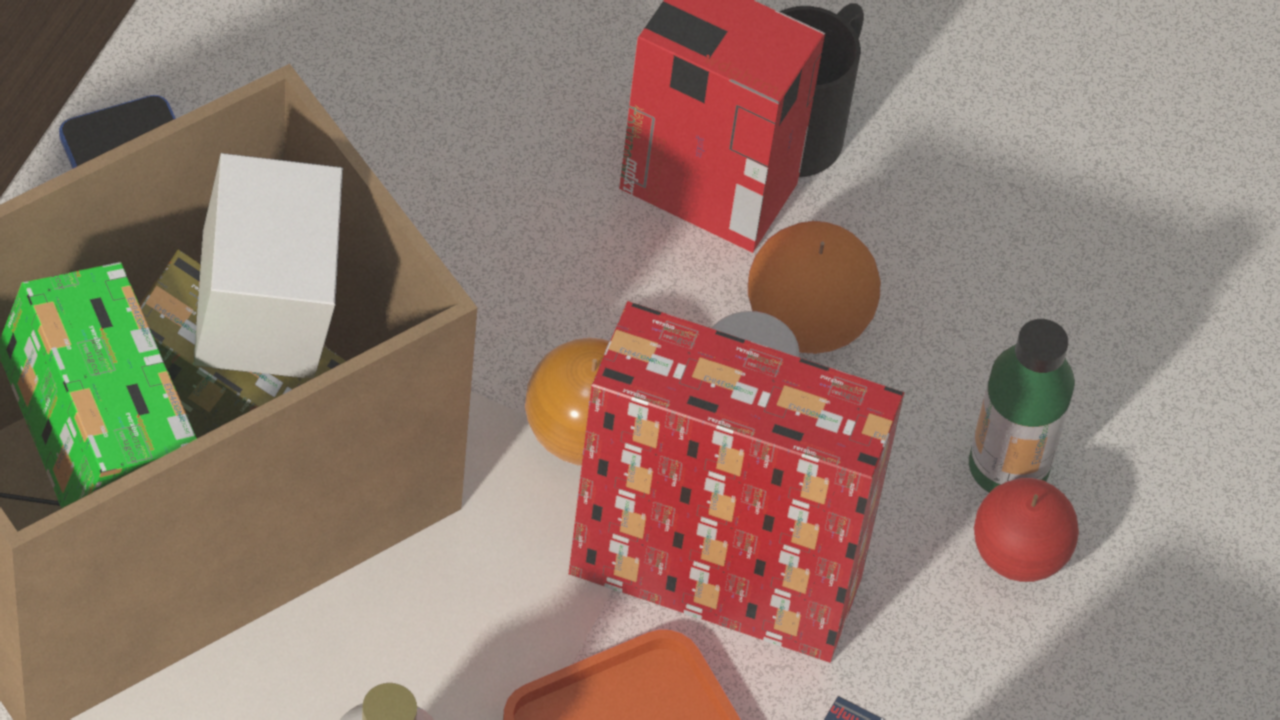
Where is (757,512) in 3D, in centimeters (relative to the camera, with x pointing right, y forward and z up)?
(6.7, 255.8, -8.7)

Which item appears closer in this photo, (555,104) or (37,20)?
(555,104)

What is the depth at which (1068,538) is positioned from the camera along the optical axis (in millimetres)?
2674

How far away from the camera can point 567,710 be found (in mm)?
2632

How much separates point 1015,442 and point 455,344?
36.6 centimetres

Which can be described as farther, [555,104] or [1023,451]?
[555,104]

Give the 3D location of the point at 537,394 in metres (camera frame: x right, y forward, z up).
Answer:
(-0.062, 2.689, -0.021)

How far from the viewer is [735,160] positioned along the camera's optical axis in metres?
2.757

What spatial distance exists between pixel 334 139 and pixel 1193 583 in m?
0.592

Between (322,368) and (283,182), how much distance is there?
0.127m

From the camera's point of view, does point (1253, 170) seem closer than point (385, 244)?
No

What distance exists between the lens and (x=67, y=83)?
3407 mm

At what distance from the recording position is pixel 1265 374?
2804 millimetres

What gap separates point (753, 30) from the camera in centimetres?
271.9

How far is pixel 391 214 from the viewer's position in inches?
100.47

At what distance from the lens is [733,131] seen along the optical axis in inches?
107.67

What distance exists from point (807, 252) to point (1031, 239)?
18.4 centimetres
